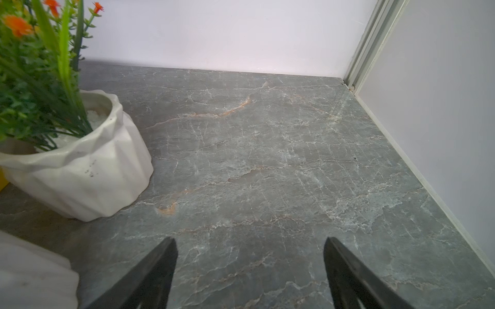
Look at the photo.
The forward distance from the fingertips along the gripper's pointing direction to the orange-blossomed potted plant is 5 cm.
The planar move that aligns the end effector with the orange-blossomed potted plant is 13 cm to the left and 3 cm up.
From the end effector fingertips to the white pot @ <43, 284> it is 13 cm.
